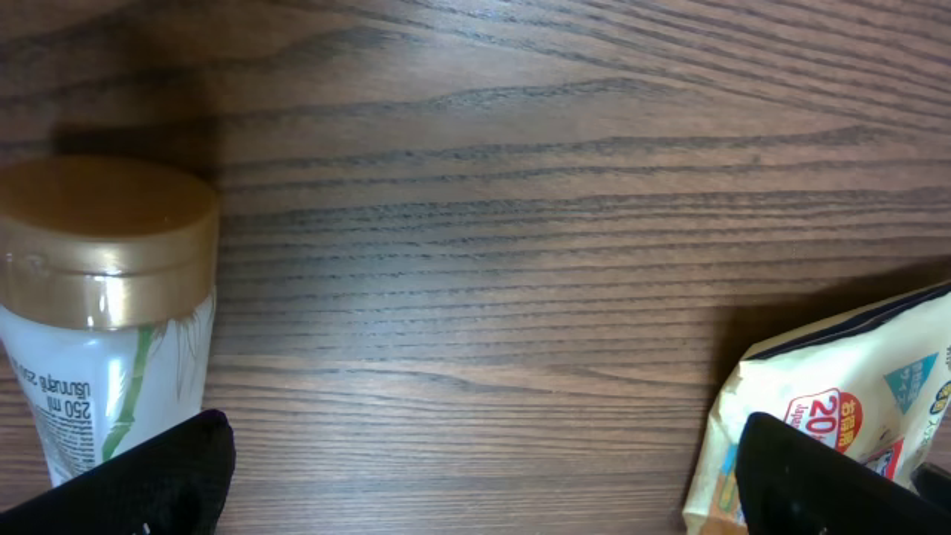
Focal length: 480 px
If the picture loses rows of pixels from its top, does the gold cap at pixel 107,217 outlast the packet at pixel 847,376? no
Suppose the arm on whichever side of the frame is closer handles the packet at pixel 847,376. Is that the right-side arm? yes
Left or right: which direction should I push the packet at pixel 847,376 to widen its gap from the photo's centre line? right
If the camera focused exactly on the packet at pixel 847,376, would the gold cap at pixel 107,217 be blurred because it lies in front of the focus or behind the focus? in front of the focus
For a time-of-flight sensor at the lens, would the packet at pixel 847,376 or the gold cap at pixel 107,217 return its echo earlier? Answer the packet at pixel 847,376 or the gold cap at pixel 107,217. the gold cap
